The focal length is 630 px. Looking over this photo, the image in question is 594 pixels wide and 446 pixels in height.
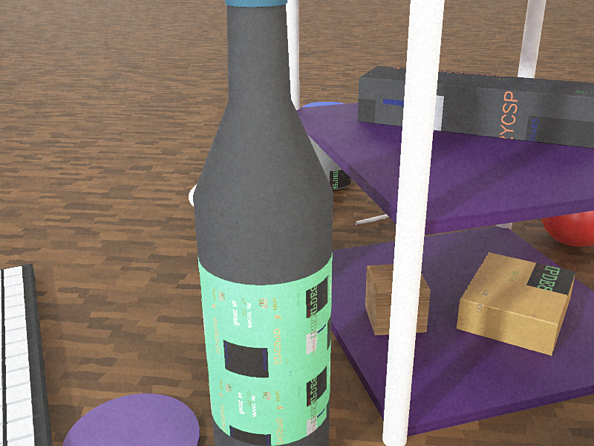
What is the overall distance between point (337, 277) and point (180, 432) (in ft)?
0.758

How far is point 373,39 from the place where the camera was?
6.125ft

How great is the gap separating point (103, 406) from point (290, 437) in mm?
159

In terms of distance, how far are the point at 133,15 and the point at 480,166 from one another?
2.211m

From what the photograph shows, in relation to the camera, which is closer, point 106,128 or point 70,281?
point 70,281

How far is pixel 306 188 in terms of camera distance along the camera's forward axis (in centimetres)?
32.0

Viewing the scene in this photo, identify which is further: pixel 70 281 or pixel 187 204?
pixel 187 204

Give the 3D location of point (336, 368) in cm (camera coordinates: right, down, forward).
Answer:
(3.1, 11.5, 50.1)

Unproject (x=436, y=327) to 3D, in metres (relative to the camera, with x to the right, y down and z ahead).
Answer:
(0.118, 0.088, 0.534)

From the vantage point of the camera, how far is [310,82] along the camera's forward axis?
137.5 centimetres

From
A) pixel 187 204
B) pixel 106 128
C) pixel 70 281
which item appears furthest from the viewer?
pixel 106 128

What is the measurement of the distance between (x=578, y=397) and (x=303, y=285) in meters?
0.261

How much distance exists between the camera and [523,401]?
1.484 ft

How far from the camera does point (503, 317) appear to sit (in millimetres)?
505

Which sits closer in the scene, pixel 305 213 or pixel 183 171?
pixel 305 213

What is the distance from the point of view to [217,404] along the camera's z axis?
0.380 meters

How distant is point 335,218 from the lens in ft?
2.463

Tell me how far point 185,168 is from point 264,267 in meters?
0.611

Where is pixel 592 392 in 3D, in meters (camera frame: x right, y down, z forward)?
(0.219, 0.126, 0.470)

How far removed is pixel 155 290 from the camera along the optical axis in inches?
24.00

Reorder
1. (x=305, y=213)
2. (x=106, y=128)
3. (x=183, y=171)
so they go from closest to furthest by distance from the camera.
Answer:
(x=305, y=213) < (x=183, y=171) < (x=106, y=128)

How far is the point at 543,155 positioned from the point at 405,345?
0.600 ft

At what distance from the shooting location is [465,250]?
2.154ft
